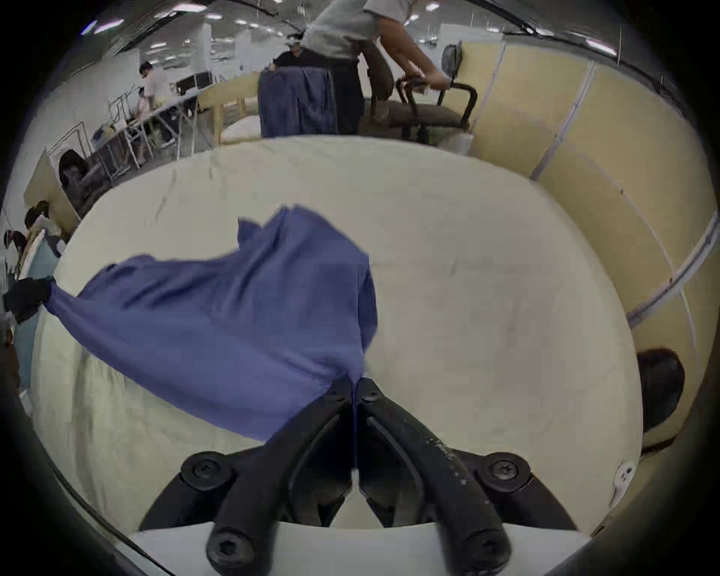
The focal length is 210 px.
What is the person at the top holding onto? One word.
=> Chair
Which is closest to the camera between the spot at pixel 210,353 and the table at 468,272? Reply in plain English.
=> The spot at pixel 210,353, by the look of it.
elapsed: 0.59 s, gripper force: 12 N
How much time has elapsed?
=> 0.59 s
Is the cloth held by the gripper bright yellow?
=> No, the cloth held by the gripper is blue.
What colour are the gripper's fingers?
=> Black
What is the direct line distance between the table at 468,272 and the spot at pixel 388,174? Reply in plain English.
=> That's roughly 26.7 centimetres.
